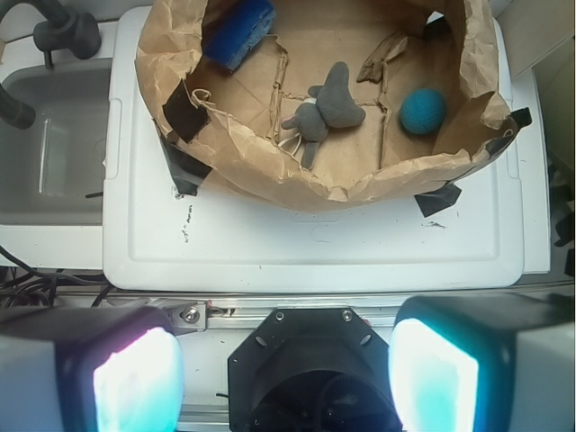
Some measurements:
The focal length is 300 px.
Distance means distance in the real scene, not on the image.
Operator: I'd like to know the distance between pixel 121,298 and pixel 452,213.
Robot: 329 millimetres
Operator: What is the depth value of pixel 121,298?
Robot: 283 millimetres
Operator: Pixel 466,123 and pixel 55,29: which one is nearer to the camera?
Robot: pixel 466,123
